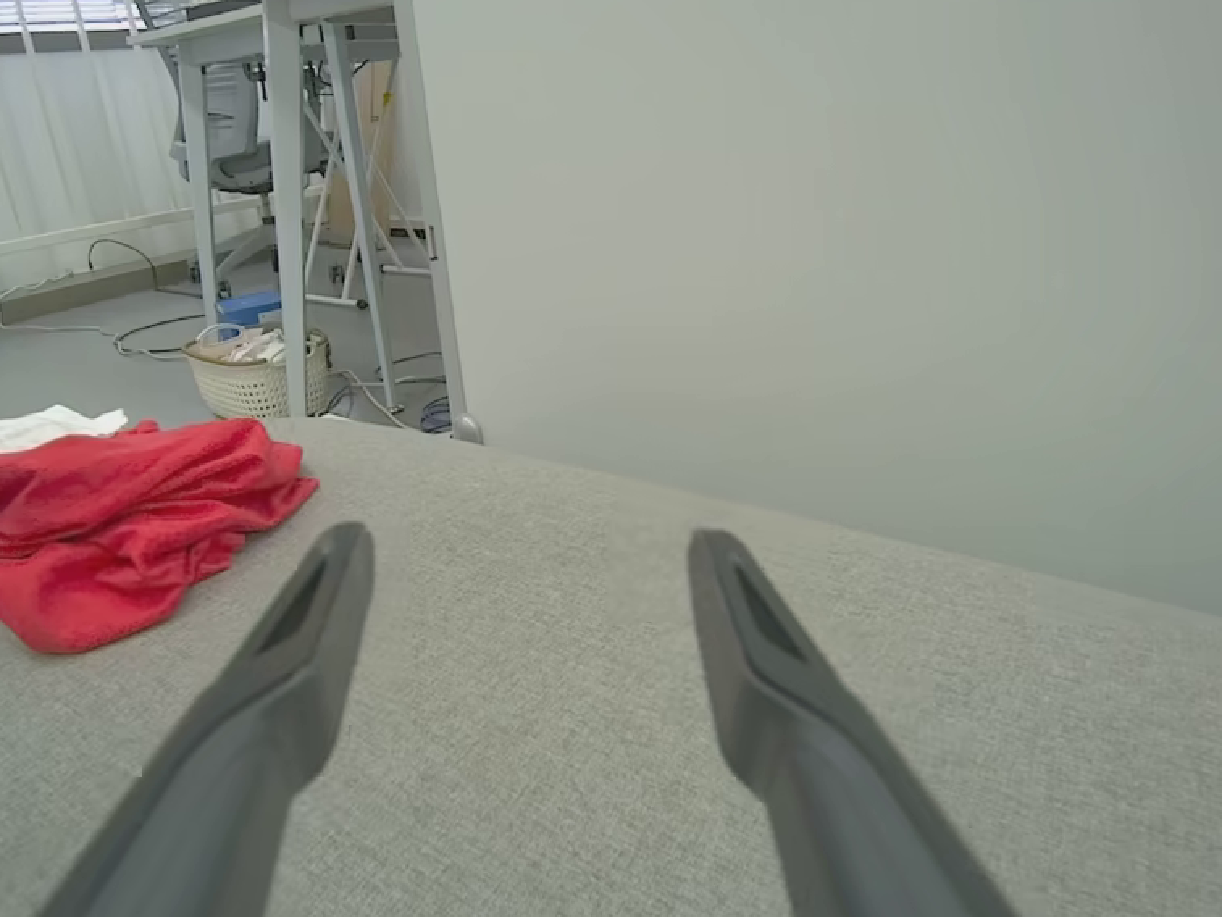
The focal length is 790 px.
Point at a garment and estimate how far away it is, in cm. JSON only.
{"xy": [91, 522], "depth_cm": 36.1}
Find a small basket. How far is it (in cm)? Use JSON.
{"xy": [241, 388], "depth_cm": 160.4}
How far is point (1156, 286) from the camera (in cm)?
43.7
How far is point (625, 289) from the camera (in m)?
0.690
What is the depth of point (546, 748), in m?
0.274
